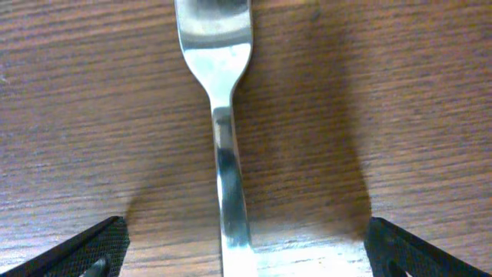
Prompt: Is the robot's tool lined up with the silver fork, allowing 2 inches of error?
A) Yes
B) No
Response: B

